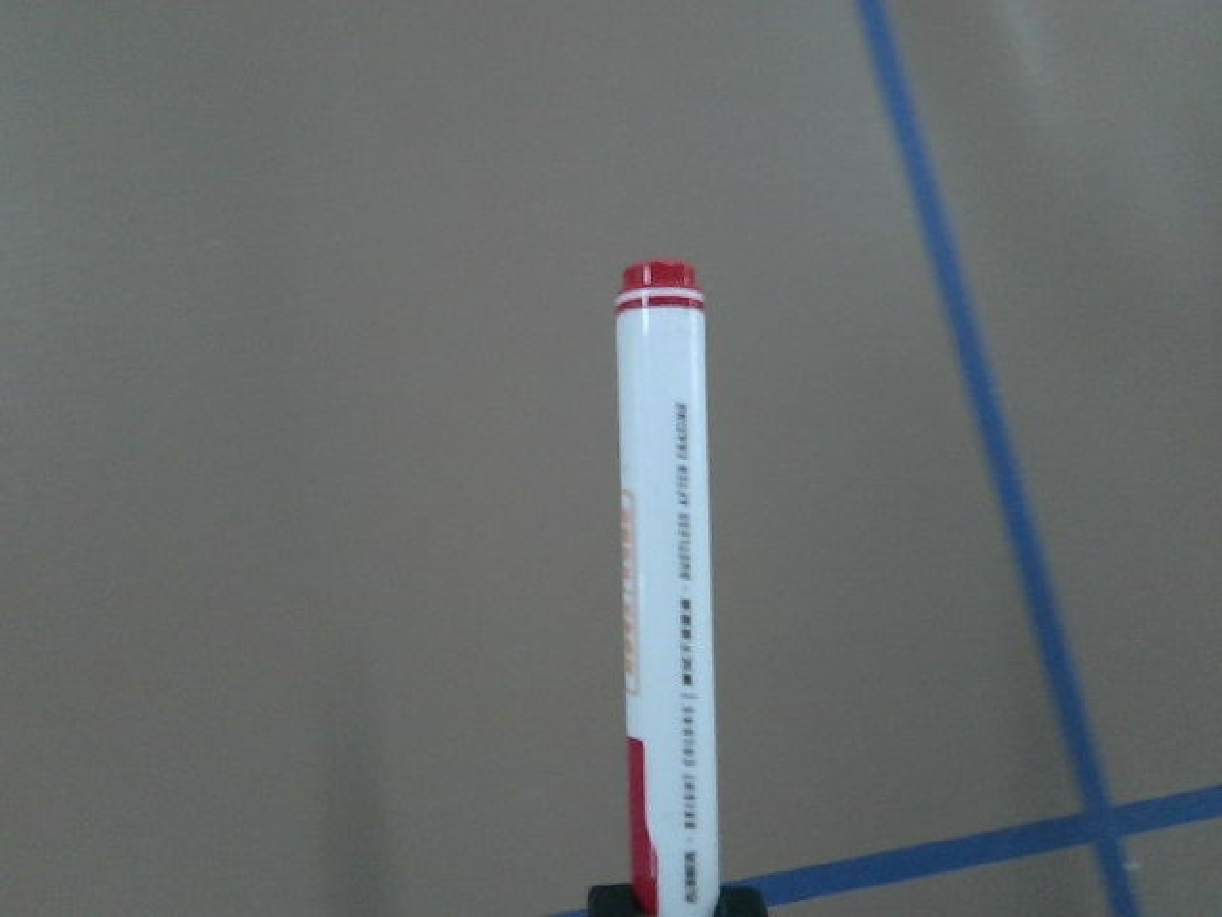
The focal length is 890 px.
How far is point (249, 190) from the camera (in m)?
0.332
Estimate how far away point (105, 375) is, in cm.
33.2
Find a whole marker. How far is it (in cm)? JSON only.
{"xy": [659, 304], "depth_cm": 13.8}
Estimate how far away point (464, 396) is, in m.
0.320
